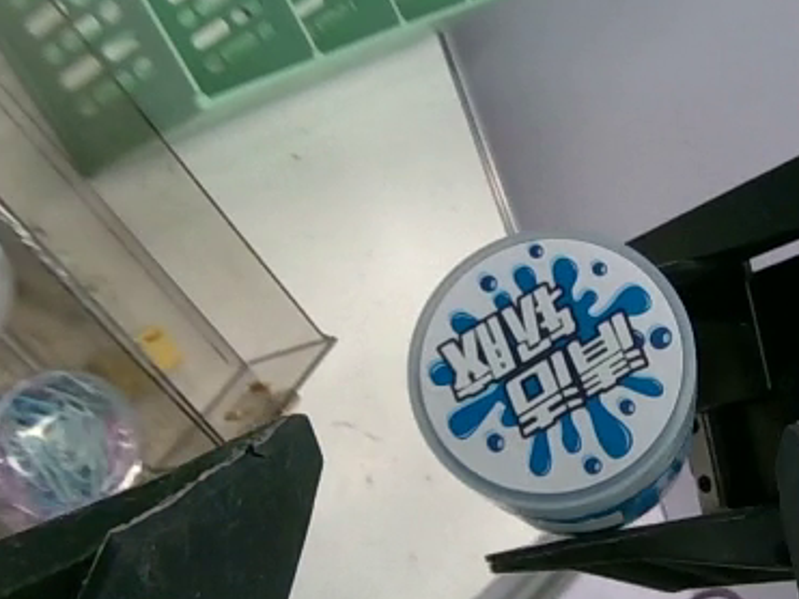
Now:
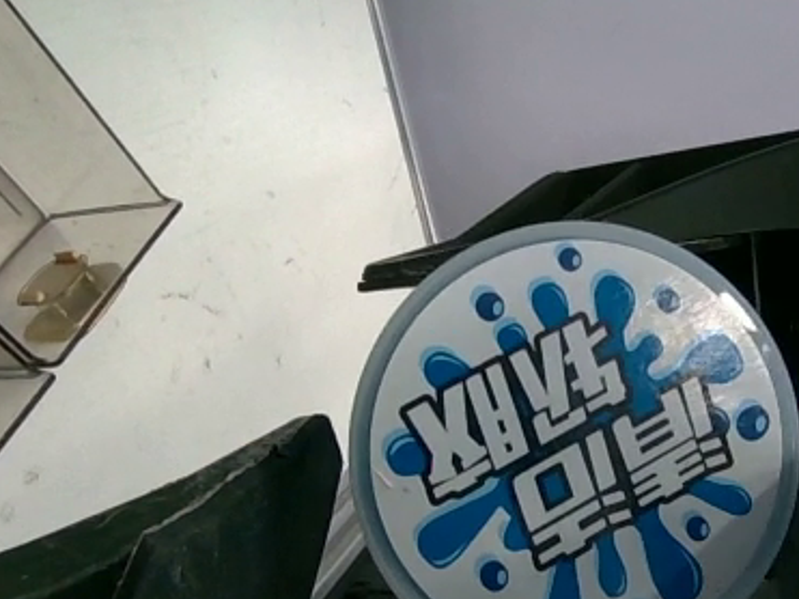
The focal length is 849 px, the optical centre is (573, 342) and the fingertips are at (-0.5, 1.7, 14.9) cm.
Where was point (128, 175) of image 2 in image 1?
[299, 323]
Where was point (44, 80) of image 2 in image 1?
[245, 264]
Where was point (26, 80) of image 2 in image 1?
[233, 266]
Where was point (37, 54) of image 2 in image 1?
[241, 247]
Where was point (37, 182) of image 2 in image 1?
[240, 339]
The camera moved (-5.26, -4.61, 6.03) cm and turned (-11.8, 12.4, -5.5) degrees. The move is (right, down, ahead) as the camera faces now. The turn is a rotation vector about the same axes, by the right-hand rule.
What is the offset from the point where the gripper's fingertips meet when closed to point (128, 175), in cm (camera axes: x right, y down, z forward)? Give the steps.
Match in image 1: (299, 323)
Lens distortion: small
Corrected for the turn = (299, 323) rotated by (11.8, -12.4, 5.5) degrees = (77, 93)
Disparity in y = 93 - 175 = -82 px
Pixels from centre = 93 - 342 = -249 px
Depth = (focal length * move down - pixels from centre * move ahead) / disparity = (849 * (-4.61) - (-249) * 6.03) / (-82) = (-3913.89 - (-1501.47)) / (-82) = -2412.42 / (-82) = 29.4 cm
Right of the camera: about -15.6 cm
Down from the camera: about -5.8 cm
Offset = (right, down, depth) - fingertips = (-15.6, -5.8, 29.4) - (-0.5, 1.7, 14.9) = (-15.1, -7.5, 14.5) cm
Between the fingers? no
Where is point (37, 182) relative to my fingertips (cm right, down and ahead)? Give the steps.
Match in image 1: (240, 339)
Lens distortion: small
Corrected for the turn = (240, 339) rotated by (11.8, -12.4, 5.5) degrees = (2, 103)
Disparity in y = 103 - 182 = -79 px
Pixels from centre = 103 - 342 = -239 px
Depth = (focal length * move down - pixels from centre * move ahead) / disparity = (849 * (-4.61) - (-239) * 6.03) / (-79) = (-3913.89 - (-1441.17)) / (-79) = -2472.72 / (-79) = 31.3 cm
Right of the camera: about -20.0 cm
Down from the camera: about -6.0 cm
Offset = (right, down, depth) - fingertips = (-20.0, -6.0, 31.3) - (-0.5, 1.7, 14.9) = (-19.5, -7.7, 16.4) cm
Between the fingers? no
